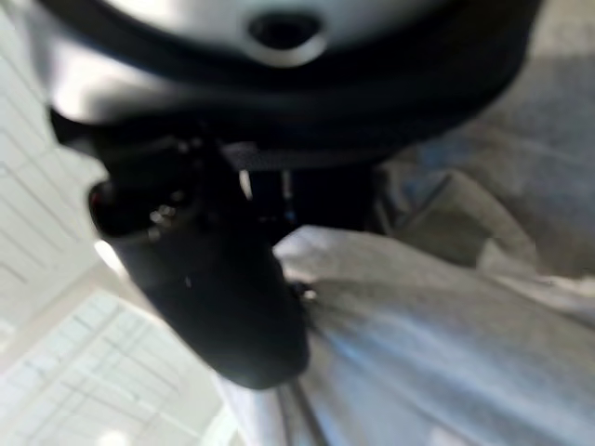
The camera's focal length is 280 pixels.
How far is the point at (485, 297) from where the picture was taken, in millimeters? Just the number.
92
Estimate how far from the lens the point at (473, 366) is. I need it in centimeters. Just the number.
8.2
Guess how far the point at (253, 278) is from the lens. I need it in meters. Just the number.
0.077
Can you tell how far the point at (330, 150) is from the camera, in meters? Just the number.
0.079
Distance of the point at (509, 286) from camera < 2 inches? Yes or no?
No.
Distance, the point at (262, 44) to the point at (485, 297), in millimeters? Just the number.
97
